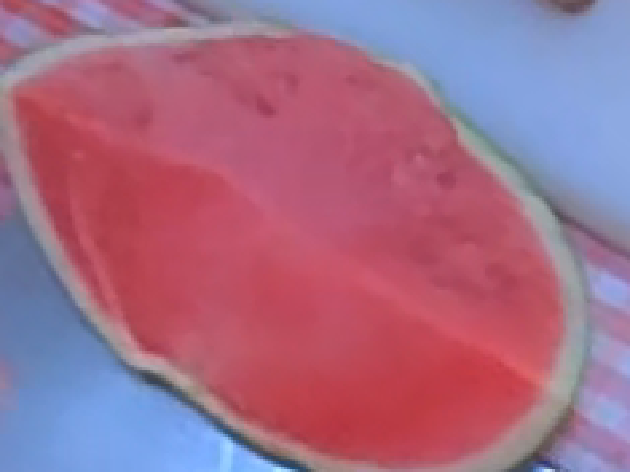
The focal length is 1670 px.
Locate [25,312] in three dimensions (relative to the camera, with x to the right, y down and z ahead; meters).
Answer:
(-0.112, 0.030, 0.658)

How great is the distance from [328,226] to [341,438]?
3.09 inches

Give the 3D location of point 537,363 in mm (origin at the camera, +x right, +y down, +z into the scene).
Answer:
(72, 41, 540)

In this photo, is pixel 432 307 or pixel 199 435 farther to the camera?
pixel 199 435

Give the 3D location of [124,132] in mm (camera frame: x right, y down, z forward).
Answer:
(-65, -35, 573)

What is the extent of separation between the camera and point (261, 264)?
56.7cm

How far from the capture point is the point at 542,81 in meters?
0.658

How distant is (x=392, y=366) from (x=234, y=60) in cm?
12.6

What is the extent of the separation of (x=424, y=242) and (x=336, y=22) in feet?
0.468

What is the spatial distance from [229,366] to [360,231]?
77 mm

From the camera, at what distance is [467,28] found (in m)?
0.663

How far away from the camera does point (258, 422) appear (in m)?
0.609

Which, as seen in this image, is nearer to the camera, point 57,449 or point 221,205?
point 221,205

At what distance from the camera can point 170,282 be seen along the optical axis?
59.9 centimetres

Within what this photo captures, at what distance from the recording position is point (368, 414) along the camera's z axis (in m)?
0.572

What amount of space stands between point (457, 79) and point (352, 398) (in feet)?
0.508

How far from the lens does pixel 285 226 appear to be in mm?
559

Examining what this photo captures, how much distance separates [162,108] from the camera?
581 millimetres

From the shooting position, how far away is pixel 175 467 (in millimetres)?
638

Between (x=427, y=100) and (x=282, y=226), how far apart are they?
9.0cm
